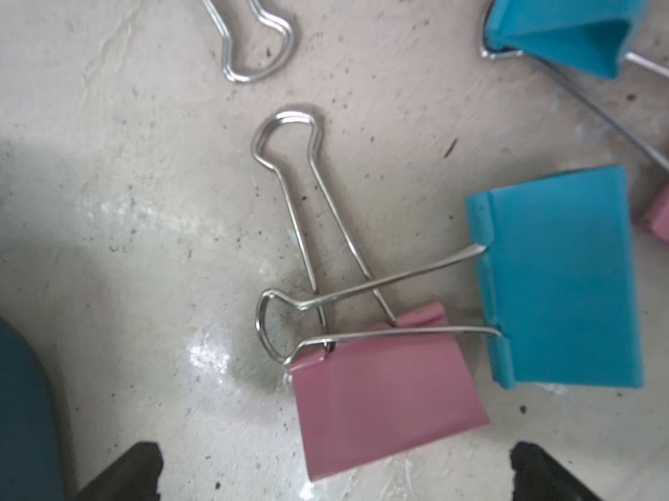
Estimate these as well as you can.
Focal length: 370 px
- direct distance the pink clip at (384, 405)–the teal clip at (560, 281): 6 cm
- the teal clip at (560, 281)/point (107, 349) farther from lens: point (107, 349)
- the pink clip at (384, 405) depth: 10 cm
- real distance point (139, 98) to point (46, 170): 4 cm
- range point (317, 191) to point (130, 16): 7 cm
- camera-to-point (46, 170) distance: 12 cm
